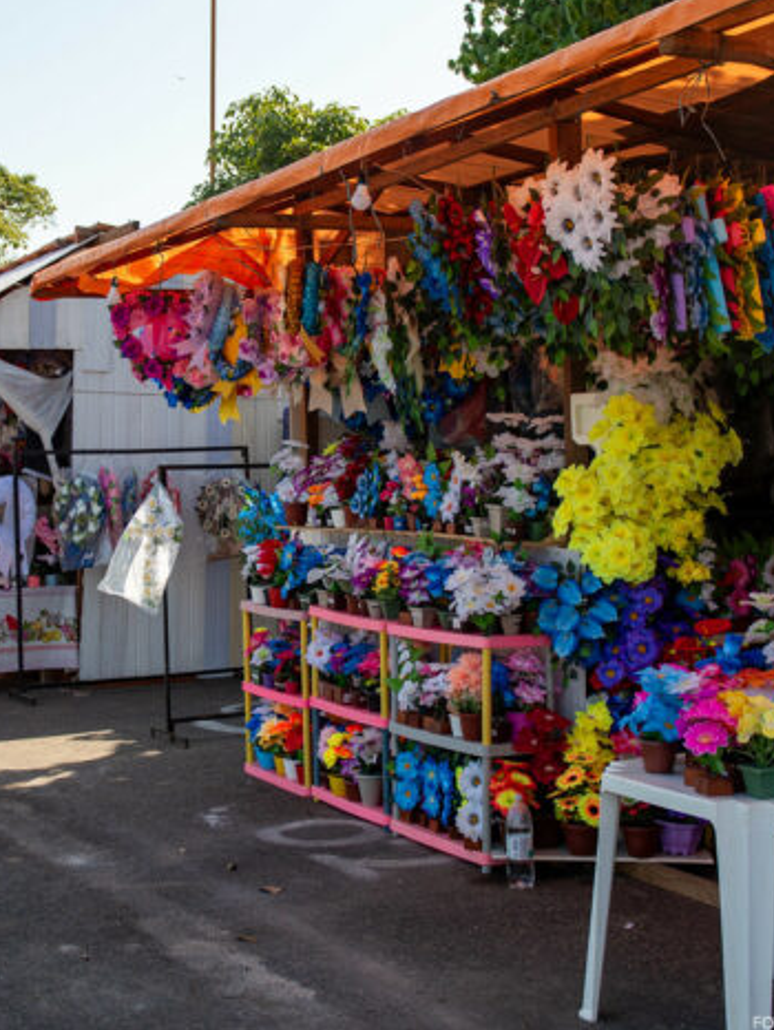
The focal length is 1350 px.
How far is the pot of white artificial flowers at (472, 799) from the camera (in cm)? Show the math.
Edge pixels: (472, 760), (472, 845)
Actual size ≈ 36.6 cm
Size in the image = 845 - 760 = 85 px
Depth = focal length · actual size / size in the image = 1350 · 36.6 / 85 = 581.3 cm
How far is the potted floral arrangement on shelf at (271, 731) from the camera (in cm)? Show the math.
Edge pixels: (274, 701), (274, 769)
Actual size ≈ 36.5 cm
Size in the image = 769 - 701 = 68 px
Depth = focal length · actual size / size in the image = 1350 · 36.5 / 68 = 724.6 cm
